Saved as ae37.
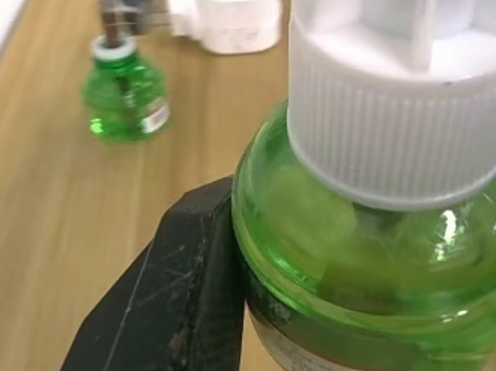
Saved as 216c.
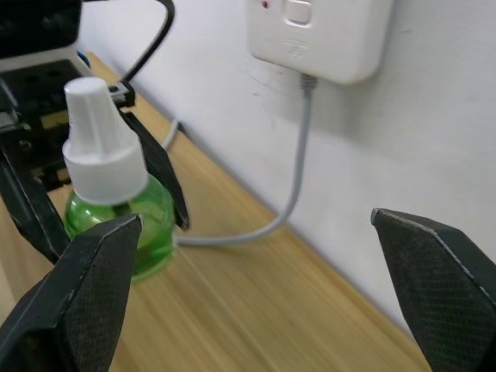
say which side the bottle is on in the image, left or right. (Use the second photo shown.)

left

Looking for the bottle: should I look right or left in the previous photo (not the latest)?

left

